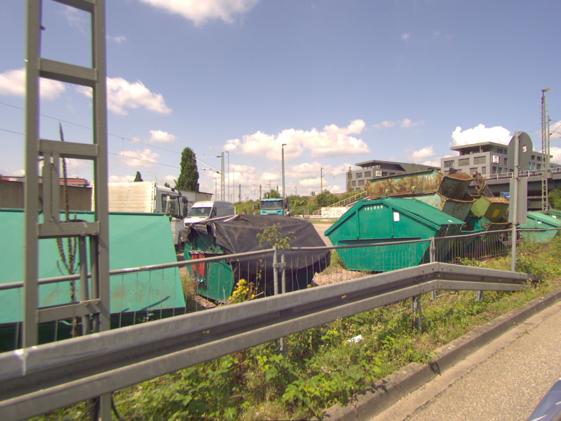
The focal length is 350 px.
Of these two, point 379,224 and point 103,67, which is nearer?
point 103,67

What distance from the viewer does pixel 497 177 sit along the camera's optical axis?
58.1 meters

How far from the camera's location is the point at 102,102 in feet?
6.15

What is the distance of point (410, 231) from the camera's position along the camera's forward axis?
847 centimetres

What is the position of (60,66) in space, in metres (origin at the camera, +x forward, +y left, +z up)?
(1.78, 1.10, 0.70)

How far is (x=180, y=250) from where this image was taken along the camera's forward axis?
158 inches

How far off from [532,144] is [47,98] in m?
6.39

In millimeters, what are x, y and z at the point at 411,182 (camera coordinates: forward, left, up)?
(10887, -4151, 852)

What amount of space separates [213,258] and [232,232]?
1010mm

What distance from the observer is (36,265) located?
10.6 ft

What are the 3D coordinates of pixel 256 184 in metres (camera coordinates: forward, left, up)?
(67.33, 4.57, 4.81)

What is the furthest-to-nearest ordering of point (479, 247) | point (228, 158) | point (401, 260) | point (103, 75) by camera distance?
point (228, 158)
point (479, 247)
point (401, 260)
point (103, 75)

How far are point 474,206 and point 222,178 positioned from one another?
1047 inches

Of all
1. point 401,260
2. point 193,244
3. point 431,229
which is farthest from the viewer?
point 401,260

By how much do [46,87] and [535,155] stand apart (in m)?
6.45

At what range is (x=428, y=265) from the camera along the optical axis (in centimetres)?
872

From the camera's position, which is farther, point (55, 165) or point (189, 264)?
point (189, 264)

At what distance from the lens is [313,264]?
1017 centimetres

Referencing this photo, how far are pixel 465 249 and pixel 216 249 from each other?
28.2ft

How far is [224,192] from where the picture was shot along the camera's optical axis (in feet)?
115

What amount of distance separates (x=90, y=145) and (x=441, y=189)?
1015 centimetres

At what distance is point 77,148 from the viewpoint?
1.83 metres

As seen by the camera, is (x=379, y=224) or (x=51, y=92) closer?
(x=51, y=92)
